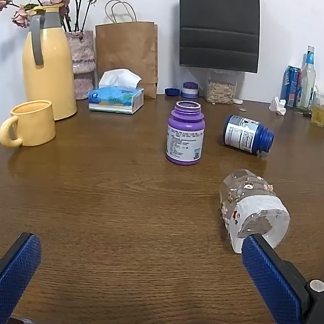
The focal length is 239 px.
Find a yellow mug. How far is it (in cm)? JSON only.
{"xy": [29, 123], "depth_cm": 44.3}
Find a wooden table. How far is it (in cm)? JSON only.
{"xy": [85, 209], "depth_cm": 30.7}
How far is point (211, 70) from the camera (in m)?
0.70
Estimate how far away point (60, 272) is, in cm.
21.9
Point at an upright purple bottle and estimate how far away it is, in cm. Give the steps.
Location: (185, 132)
Endpoints: (167, 131), (204, 134)
Apparent size = sqrt((204 - 167)^2 + (134 - 131)^2) = 37 px
Actual size ≈ 6.1 cm
Distance from the camera = focal length * actual size / apparent size = 239 * 6.1 / 37 = 39.4 cm
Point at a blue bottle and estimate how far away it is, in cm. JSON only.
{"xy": [249, 133], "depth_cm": 41.2}
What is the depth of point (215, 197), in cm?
32.7
